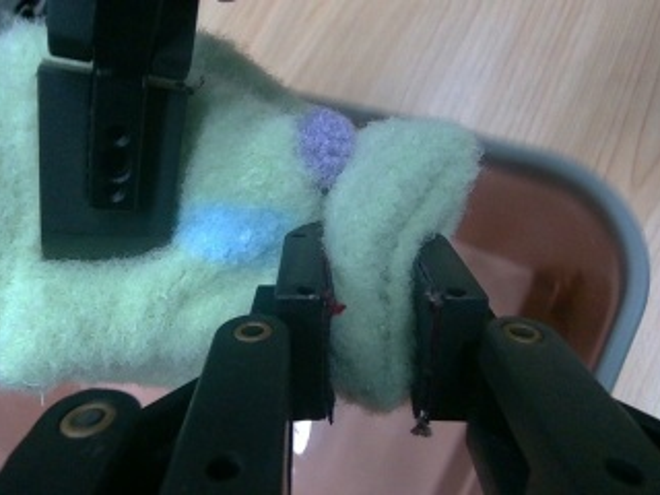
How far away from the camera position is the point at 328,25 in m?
0.307

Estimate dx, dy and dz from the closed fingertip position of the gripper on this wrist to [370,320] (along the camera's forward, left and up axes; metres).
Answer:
(-0.026, -0.001, -0.007)

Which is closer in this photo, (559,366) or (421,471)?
(559,366)

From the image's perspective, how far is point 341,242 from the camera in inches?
3.57

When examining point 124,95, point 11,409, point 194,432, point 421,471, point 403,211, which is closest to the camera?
point 194,432

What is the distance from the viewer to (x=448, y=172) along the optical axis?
94 mm

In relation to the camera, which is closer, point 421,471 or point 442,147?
point 442,147

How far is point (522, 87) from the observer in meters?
0.237

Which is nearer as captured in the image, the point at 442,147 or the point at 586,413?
the point at 586,413

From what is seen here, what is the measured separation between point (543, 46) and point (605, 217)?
6.30 inches

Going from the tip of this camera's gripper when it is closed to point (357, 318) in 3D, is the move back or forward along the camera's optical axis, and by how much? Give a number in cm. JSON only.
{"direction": "back", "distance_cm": 2.6}

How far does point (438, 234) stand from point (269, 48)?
274 mm

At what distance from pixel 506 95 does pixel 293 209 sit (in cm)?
18.8

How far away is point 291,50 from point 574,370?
0.300m

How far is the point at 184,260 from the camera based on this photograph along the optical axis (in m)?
0.094

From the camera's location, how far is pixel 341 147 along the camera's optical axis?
10.0 cm

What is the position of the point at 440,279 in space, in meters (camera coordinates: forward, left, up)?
(0.079, -0.019, -0.006)

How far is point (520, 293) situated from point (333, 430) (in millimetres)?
107

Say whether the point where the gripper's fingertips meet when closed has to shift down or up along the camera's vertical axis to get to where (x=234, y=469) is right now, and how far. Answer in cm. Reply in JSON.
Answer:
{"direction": "down", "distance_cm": 1.6}

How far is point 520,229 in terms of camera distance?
0.172 m

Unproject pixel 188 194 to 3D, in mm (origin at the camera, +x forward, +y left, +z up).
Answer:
(109, 35, 13)

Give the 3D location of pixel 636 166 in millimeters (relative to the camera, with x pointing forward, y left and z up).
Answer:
(204, -138, 37)

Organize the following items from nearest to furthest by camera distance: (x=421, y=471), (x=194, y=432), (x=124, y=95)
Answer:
(x=194, y=432) < (x=124, y=95) < (x=421, y=471)

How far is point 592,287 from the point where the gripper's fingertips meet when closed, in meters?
0.089

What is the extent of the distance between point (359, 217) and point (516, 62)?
203mm

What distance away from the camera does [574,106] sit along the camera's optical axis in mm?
224

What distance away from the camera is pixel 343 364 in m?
0.089
